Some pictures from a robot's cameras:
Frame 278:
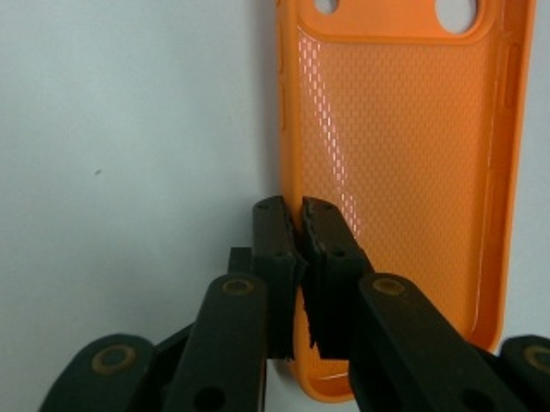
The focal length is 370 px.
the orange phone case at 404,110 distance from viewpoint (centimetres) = 9.9
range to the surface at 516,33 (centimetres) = 11.5
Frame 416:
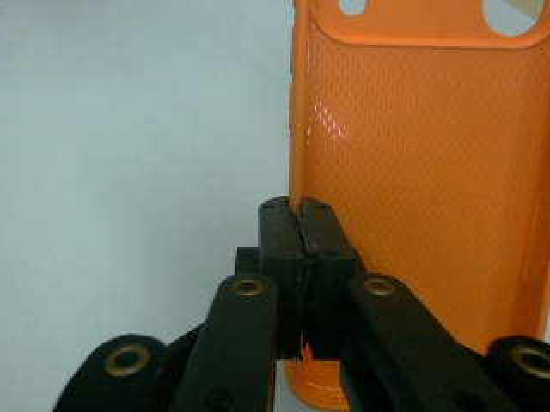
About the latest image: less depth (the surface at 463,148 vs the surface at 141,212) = surface at 463,148
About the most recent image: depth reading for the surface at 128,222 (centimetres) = 19.9
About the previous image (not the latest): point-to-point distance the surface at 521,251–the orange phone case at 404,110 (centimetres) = 8.2
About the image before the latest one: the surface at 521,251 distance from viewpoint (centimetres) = 14.0
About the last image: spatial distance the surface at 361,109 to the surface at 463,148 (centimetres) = 2.8
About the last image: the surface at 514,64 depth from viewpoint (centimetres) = 9.3
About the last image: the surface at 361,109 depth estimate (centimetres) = 9.3
